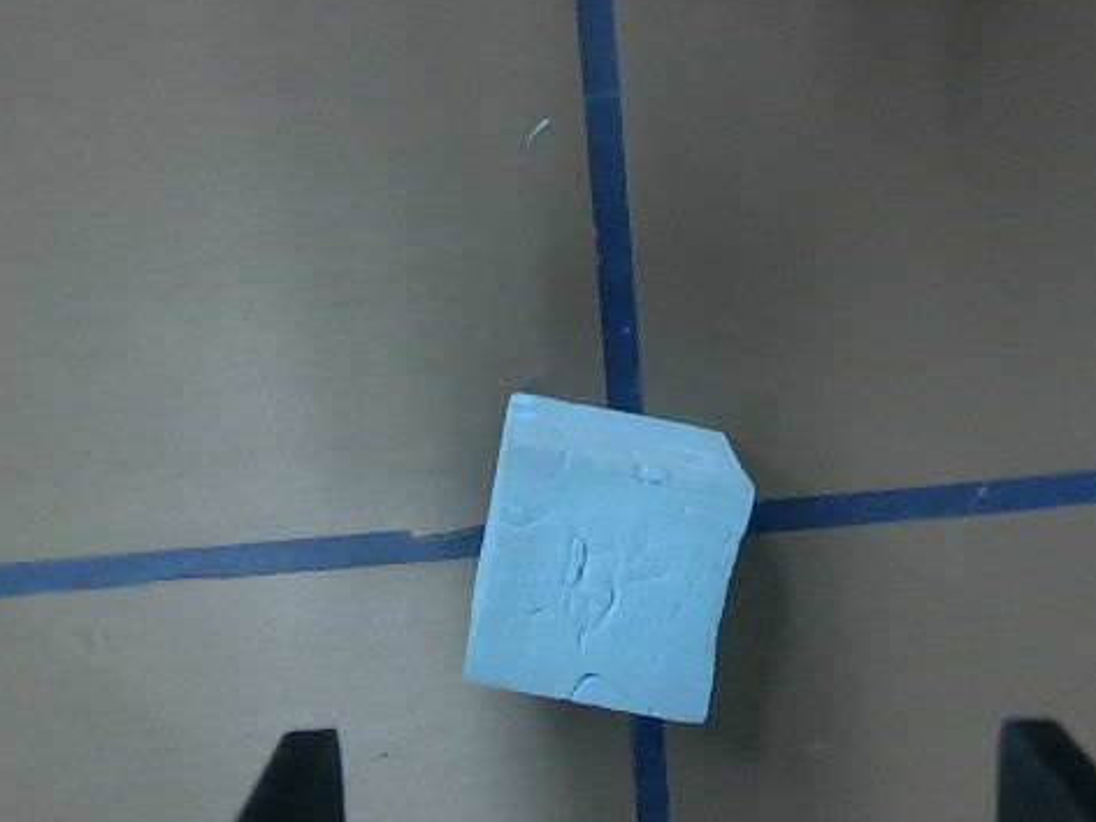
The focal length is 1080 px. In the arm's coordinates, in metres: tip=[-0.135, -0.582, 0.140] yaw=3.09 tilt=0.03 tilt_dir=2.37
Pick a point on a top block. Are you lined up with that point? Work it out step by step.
Top block: pixel (616, 518)
Spot straight below the gripper: (627, 558)
Gap right in the picture ≈ -0.002 m
Gap up in the picture ≈ 0.010 m
Picture right, in the arm's axes = (cos(yaw), sin(yaw)) = (cos(3.09), sin(3.09)) = (-0.999, 0.052)
Picture up, in the arm's axes = (-sin(yaw), cos(yaw)) = (-0.052, -0.999)
Move = gap right × picture right + gap up × picture up = -0.002 × (-0.999, 0.052) + 0.010 × (-0.052, -0.999) = (0.001, -0.010) m
Goal = tip + move = (-0.135, -0.582) + (0.001, -0.010) = (-0.134, -0.592) m
Length of the move = √(0.001² + (-0.010)²) = 0.010 m
Lined up (within 0.02 m)? 0.010 < 0.02, so yes
